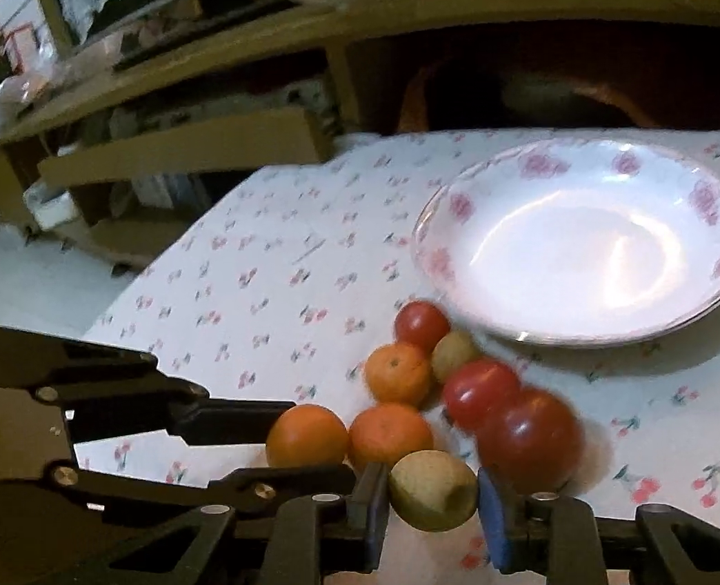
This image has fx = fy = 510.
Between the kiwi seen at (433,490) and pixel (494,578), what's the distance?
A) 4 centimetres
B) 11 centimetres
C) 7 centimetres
C)
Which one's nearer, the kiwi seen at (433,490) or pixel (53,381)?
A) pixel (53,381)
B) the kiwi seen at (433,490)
B)
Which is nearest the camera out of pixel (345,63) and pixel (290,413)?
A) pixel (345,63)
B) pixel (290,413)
B)
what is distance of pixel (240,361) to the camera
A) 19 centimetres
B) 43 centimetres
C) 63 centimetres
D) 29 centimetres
D)
